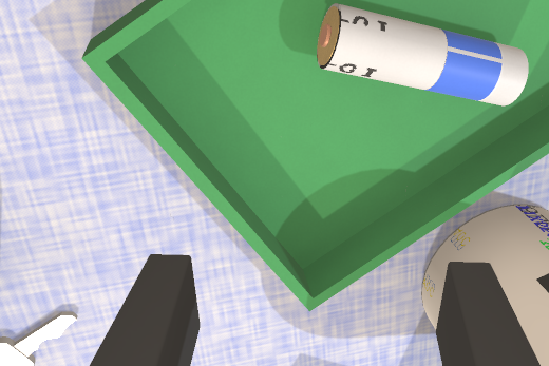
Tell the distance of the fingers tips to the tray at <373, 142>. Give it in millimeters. 131 mm
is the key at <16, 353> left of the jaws yes
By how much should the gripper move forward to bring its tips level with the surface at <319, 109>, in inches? 4.7 in
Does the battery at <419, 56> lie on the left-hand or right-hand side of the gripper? right
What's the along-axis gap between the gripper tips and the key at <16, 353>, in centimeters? 8.0 cm
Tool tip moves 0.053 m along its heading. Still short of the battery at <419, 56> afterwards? yes
